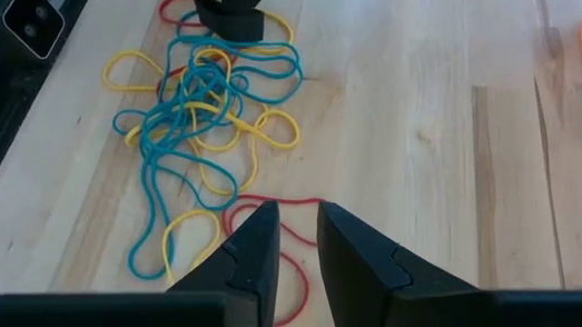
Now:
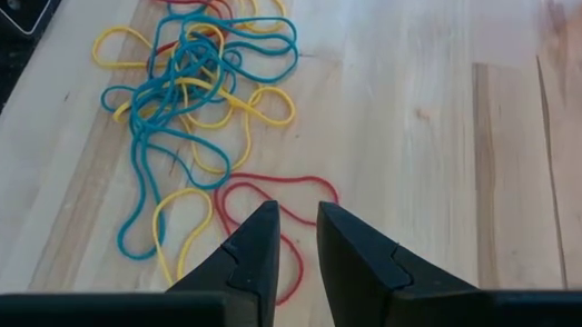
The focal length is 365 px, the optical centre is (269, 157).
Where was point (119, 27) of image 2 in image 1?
[129, 51]
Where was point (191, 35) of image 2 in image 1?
[200, 60]
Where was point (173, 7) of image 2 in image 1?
[182, 29]
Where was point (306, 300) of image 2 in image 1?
[312, 320]
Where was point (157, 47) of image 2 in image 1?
[168, 72]
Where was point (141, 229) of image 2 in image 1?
[151, 250]
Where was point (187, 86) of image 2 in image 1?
[196, 109]
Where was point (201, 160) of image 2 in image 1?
[209, 182]
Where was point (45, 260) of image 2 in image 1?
[58, 280]
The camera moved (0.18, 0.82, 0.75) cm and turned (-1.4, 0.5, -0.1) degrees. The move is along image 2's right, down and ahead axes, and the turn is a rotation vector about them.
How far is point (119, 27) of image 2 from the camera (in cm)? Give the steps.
Same point in image 1: (129, 51)
Lens distortion: small
With the camera's turn undone = (129, 51) rotated by (1.4, -0.5, 0.1) degrees = (124, 41)
Shift in y = 41 - 27 = 14 px
Pixels from centre = 41 - 157 = -116 px
Depth = (focal length · move down - pixels from centre · move ahead) / shift = (365 · 0.82 - (-116) · 0.75) / 14 = (299.3 - (-87)) / 14 = 386.3 / 14 = 27.6 cm
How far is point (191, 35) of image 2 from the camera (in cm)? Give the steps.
Same point in image 1: (200, 60)
Lens distortion: small
With the camera's turn undone = (200, 60) rotated by (1.4, -0.5, 0.1) degrees = (196, 50)
Shift in y = 50 - 35 = 15 px
Pixels from centre = 50 - 157 = -107 px
Depth = (focal length · move down - pixels from centre · move ahead) / shift = (365 · 0.82 - (-107) · 0.75) / 15 = (299.3 - (-80.25)) / 15 = 379.55 / 15 = 25.3 cm
